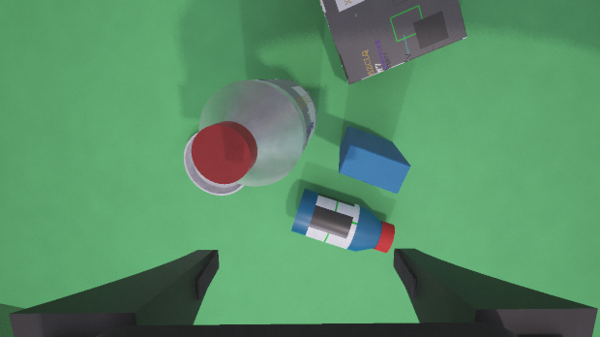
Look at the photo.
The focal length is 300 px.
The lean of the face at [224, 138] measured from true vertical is 90 degrees.
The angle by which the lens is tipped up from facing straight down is 18 degrees.
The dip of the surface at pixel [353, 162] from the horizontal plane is 0 degrees.
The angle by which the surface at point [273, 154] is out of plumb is 33 degrees.
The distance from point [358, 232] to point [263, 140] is 0.159 m.
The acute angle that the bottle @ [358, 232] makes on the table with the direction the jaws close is 17 degrees.
